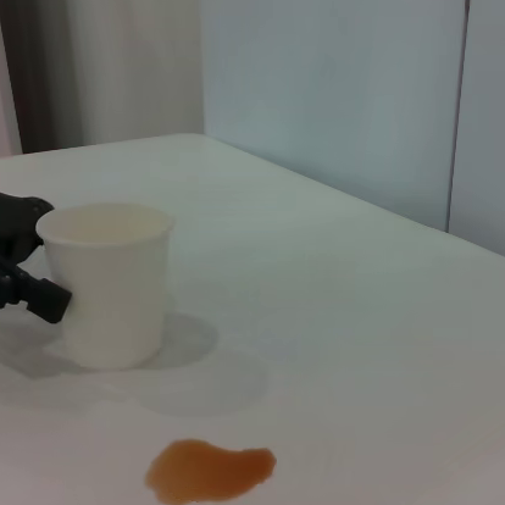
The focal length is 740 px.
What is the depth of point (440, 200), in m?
0.66
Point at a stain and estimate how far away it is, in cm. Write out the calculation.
Pixel: (210, 470)
Edges: (146, 472), (272, 472)
Size in the image = 272 - 146 = 126 px
Physical size ~ 5.8 cm
Distance = focal length * physical size / size in the image = 740 * 5.8 / 126 = 34.1 cm
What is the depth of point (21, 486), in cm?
33.5
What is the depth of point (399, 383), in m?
0.42
